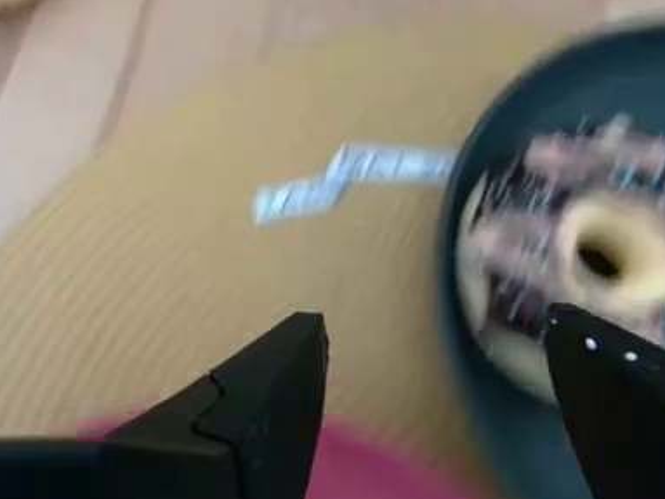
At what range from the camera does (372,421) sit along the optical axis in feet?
0.56

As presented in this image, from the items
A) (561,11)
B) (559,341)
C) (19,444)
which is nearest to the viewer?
(19,444)

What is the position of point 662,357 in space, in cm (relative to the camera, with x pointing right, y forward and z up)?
(4.7, 7.7, -1.5)

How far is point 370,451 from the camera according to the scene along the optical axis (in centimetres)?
14.5

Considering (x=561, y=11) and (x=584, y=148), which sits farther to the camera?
(x=561, y=11)

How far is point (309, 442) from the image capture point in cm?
9.0

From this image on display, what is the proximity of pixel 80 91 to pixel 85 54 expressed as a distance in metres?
0.02

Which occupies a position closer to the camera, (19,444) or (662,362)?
(19,444)

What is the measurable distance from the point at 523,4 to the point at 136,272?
184 mm

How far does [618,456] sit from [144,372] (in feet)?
0.47

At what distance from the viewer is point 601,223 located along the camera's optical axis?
153mm

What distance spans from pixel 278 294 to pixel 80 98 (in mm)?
110

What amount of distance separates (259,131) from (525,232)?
0.11 meters

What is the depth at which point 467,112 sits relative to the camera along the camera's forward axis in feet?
0.68

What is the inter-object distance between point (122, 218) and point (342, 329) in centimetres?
8.5

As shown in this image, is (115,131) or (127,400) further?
(115,131)

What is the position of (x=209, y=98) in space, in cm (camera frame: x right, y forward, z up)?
(-4.6, 21.5, 5.7)

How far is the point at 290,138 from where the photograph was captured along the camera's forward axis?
20.7 cm

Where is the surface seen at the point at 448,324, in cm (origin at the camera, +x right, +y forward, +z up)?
(3.3, 15.6, -2.1)

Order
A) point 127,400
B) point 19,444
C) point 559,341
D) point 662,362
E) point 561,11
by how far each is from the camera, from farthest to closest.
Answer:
point 561,11
point 127,400
point 559,341
point 662,362
point 19,444

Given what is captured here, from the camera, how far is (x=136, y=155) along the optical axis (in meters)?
0.21

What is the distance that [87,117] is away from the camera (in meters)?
0.22

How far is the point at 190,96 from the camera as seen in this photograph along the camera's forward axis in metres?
0.22
